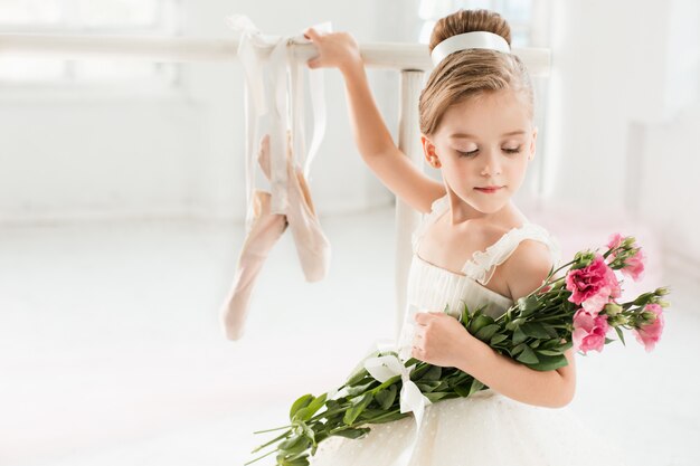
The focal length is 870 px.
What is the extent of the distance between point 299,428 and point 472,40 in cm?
51

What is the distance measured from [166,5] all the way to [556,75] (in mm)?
1904

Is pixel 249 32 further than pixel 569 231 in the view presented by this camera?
No

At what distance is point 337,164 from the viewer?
171 inches

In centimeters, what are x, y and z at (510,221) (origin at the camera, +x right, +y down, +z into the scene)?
(19, -1, 106)

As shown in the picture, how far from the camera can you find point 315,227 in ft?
4.00

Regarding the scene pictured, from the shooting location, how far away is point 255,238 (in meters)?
1.20

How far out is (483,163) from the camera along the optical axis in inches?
39.4

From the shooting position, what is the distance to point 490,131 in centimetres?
99

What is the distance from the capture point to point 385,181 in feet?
4.08

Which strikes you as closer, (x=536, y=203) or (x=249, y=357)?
(x=249, y=357)

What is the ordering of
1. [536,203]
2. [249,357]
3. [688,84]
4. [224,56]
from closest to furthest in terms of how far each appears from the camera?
[224,56] < [249,357] < [688,84] < [536,203]

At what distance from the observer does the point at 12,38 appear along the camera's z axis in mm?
1145

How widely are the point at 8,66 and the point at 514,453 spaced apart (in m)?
3.73

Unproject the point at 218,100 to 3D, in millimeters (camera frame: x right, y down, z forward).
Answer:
(-617, -625, 4094)

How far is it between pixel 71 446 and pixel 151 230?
2316mm

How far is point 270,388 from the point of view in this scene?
2.17 metres

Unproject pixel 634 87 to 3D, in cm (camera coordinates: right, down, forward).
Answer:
(109, -56, 336)

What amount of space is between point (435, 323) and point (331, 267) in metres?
2.49

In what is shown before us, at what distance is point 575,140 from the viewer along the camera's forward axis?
11.8 ft

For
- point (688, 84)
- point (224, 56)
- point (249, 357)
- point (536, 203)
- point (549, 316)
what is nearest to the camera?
point (549, 316)

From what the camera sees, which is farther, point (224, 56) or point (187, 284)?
point (187, 284)

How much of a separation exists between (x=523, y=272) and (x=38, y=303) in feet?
7.81
